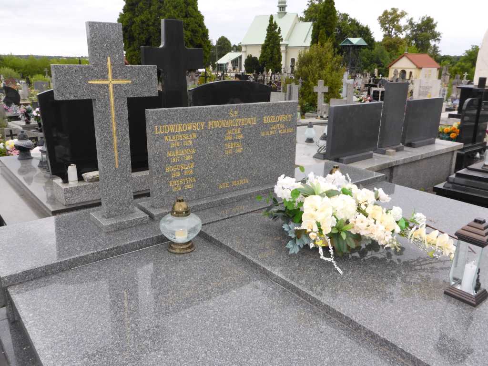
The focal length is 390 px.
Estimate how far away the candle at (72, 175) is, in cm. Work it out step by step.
Opposite edges: (71, 163), (73, 183)
Actual size ≈ 15.5 cm
Size in the image = √((73 − 71)² + (183 − 163)²) = 20 px
Distance from the camera = focal length × actual size / size in the image = 390 × 15.5 / 20 = 302.2 cm
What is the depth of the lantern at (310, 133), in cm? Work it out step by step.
Opposite edges: (310, 121), (309, 143)
Actual size ≈ 28.6 cm
Size in the image = √((310 − 309)² + (143 − 121)²) = 22 px
Distance from the camera = focal length × actual size / size in the image = 390 × 28.6 / 22 = 507.0 cm
